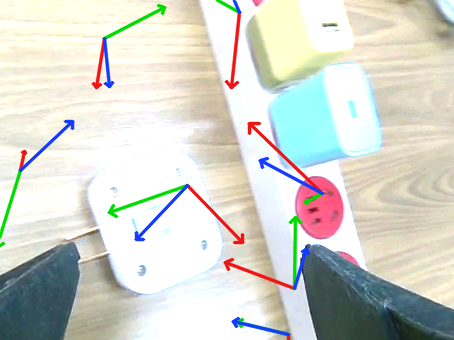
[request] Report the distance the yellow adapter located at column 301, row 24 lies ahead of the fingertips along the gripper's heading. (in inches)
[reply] 4.0
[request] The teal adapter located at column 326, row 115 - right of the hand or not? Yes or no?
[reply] yes
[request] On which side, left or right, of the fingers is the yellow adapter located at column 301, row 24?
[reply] right
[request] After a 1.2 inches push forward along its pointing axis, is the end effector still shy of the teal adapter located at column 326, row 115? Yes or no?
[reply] yes
